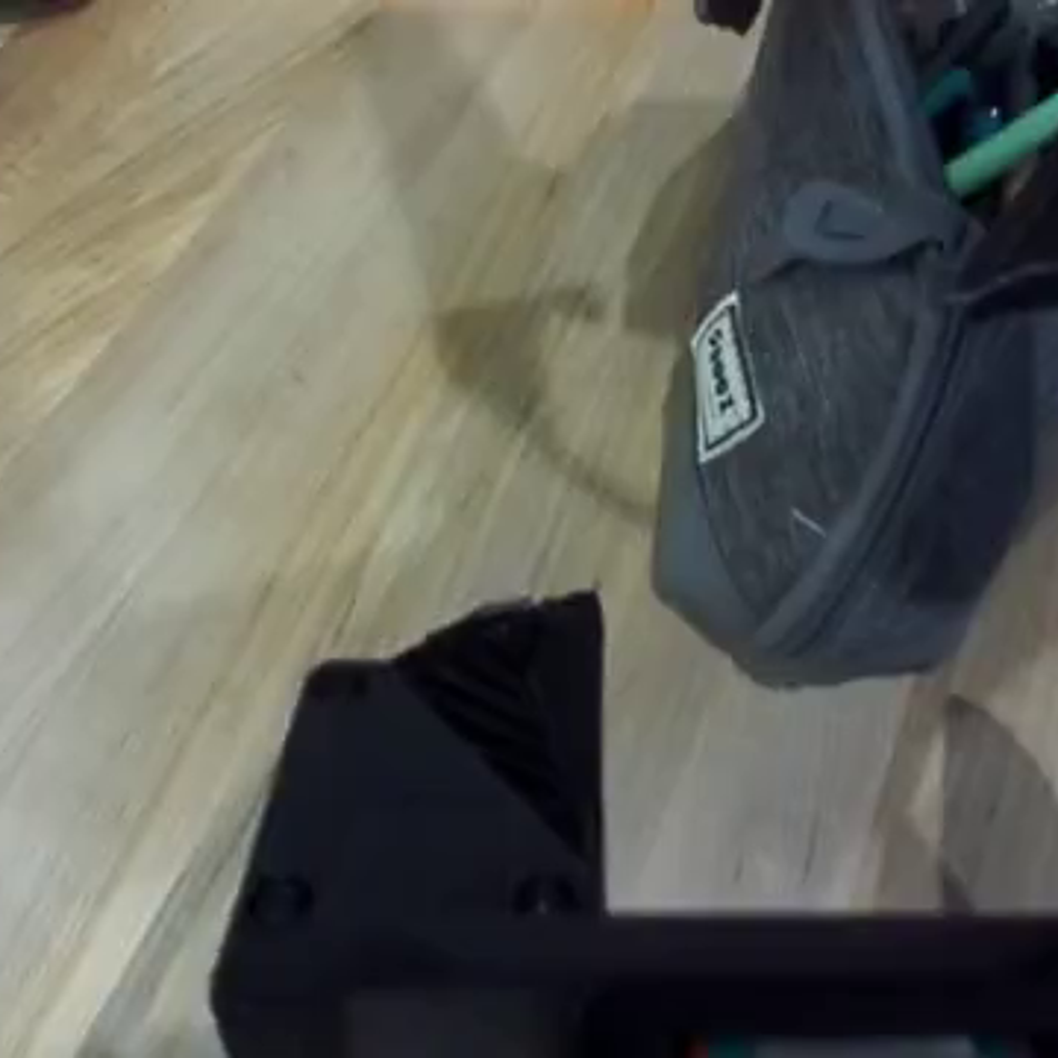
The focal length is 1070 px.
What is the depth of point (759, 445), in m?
0.24
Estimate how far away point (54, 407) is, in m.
0.28
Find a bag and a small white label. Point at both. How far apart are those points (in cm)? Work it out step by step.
Bag: at (859, 401), depth ≈ 21.5 cm
Small white label: at (721, 357), depth ≈ 25.0 cm
Difference across the image ≈ 2.8 cm
Depth difference = 25.0 − 21.5 = 3.5 cm
Distance = √(difference across the image² + depth difference²) = √(2.8² + 3.5²) = 4.5 cm
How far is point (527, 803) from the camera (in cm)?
13.4
